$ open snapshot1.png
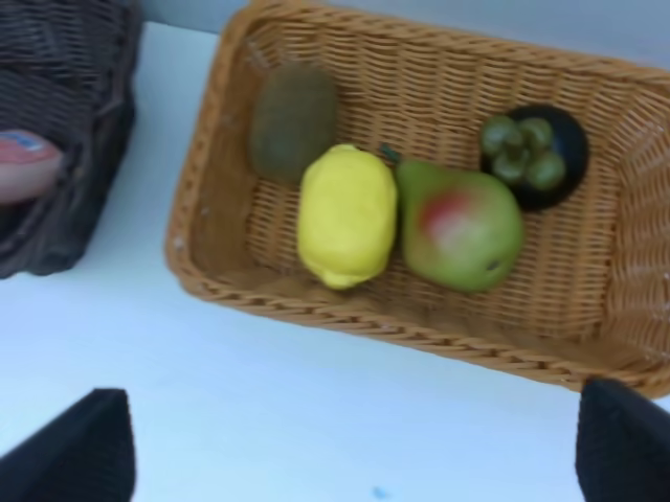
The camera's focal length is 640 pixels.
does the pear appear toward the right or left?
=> right
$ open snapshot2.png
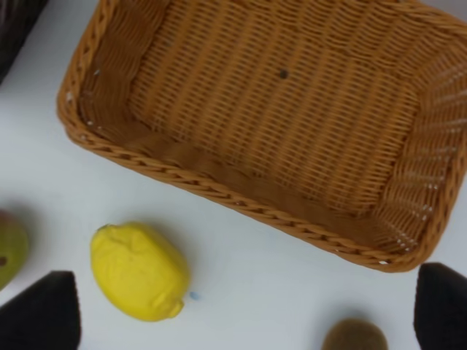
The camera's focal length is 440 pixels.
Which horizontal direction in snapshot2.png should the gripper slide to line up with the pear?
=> left
